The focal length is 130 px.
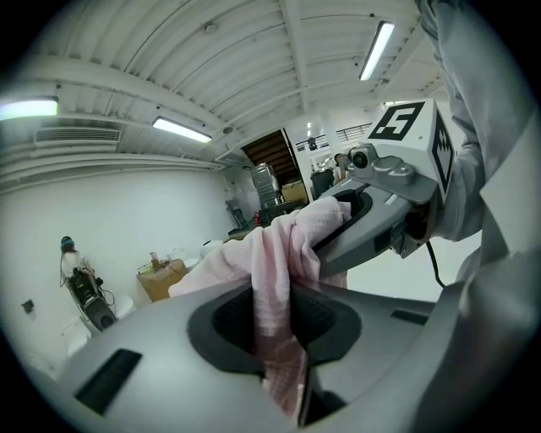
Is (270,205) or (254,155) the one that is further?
(254,155)

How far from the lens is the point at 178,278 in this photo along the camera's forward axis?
1.504 m

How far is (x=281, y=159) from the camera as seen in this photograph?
4.062 meters

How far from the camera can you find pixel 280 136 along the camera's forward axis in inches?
128.96

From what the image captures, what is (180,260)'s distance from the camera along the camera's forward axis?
166.2 centimetres

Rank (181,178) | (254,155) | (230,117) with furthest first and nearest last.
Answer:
(254,155) → (181,178) → (230,117)

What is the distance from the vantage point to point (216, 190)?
3.983 m

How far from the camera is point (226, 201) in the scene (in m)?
4.221

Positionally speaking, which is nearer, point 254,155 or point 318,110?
point 318,110

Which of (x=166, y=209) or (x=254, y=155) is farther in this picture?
(x=254, y=155)

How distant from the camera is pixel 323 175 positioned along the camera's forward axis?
9.838 ft

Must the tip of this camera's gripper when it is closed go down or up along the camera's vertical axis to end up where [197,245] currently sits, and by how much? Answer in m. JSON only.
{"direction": "down", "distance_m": 0.649}

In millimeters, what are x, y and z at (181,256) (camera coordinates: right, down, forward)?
(-1802, 802, 2185)

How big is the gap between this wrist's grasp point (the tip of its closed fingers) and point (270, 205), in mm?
3188

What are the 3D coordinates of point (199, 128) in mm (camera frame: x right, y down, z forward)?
(-1446, -1787, 2080)

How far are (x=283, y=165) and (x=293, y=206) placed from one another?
228.1 centimetres

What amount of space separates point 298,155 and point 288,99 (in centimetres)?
134.4

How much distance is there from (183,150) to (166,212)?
1577 mm

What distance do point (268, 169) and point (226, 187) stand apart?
198.5 centimetres

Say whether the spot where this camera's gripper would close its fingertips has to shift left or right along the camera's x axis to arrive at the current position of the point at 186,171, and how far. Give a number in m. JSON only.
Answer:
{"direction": "left", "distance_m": 2.282}

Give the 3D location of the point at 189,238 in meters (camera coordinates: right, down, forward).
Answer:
(-1.887, 0.517, 2.638)

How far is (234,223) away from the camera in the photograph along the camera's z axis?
4480mm

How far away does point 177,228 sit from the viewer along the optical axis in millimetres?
2418

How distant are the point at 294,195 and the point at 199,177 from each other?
2.754m

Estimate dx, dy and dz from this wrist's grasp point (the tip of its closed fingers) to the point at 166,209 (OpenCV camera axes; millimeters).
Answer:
(-2223, -207, 2156)

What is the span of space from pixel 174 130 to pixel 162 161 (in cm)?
97.4

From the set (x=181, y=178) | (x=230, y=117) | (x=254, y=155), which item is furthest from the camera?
(x=254, y=155)
